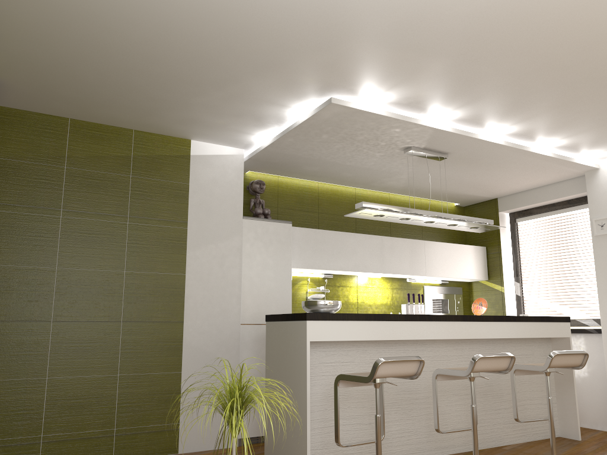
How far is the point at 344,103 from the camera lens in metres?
3.94

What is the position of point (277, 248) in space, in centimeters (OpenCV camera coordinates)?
(-25, 21, 516)

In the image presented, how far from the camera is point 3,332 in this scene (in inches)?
153

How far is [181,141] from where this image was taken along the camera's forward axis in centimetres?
484

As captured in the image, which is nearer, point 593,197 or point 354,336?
point 354,336

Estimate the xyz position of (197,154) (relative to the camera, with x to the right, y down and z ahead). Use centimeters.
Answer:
(-99, -68, 490)

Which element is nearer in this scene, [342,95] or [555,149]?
[342,95]

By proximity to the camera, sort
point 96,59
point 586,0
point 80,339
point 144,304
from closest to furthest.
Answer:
point 586,0 → point 96,59 → point 80,339 → point 144,304

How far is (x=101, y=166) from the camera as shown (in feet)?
14.6

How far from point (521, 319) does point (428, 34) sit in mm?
2825

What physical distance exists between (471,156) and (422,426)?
2.54m

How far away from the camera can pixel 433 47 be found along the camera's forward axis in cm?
329

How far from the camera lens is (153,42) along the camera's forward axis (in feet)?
10.6

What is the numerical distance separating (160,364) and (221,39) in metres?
2.69

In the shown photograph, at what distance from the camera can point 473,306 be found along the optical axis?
207 inches

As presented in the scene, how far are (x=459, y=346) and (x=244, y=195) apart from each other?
2.62 m

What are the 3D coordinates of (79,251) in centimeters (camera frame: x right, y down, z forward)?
(-181, 19, 425)

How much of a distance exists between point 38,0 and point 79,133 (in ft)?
5.60

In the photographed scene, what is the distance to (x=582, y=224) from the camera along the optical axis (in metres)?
5.92

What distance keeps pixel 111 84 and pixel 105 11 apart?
3.05ft

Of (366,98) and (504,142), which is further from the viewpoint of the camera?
(504,142)

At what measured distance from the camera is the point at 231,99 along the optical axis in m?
4.03

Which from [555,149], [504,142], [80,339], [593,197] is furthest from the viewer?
[593,197]
